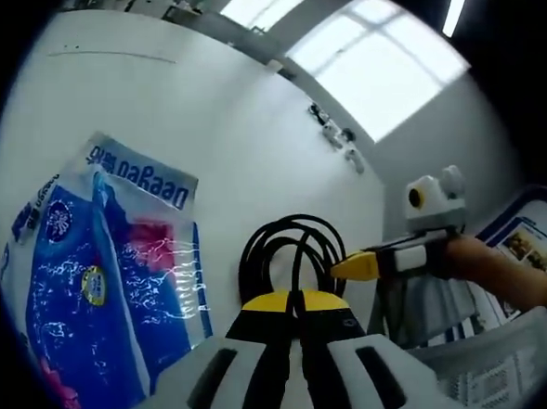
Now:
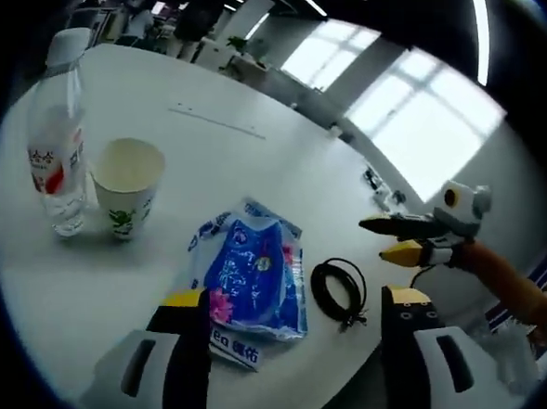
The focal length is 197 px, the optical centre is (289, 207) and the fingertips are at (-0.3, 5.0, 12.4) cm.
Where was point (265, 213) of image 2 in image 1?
[122, 159]
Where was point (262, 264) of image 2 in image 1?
[95, 289]
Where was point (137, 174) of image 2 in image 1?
out of view
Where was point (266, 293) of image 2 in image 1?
[116, 360]
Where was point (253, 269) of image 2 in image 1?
[79, 305]
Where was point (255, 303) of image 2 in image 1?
[108, 382]
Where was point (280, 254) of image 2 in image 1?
[114, 257]
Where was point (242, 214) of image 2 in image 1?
[78, 170]
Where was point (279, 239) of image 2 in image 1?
[112, 217]
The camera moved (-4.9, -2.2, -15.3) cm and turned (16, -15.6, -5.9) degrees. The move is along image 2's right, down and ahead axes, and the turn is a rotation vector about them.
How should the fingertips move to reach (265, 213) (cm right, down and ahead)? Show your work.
Same point in image 1: (122, 159)
Lens distortion: too large to triangulate
Estimated depth ≈ 28.6 cm
Right of the camera ≈ -3.6 cm
Down from the camera ≈ 1.0 cm
Offset = (right, down, depth) − fingertips = (-3.6, 1.0, 28.6) − (-0.3, 5.0, 12.4) = (-3.3, -4.0, 16.2) cm
Between the fingers? no
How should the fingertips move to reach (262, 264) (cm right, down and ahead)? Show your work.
Same point in image 1: (95, 289)
Lens distortion: too large to triangulate
Estimated depth ≈ 21.6 cm
Right of the camera ≈ -3.1 cm
Down from the camera ≈ 6.6 cm
Offset = (right, down, depth) − fingertips = (-3.1, 6.6, 21.6) − (-0.3, 5.0, 12.4) = (-2.8, 1.6, 9.2) cm
Between the fingers? no
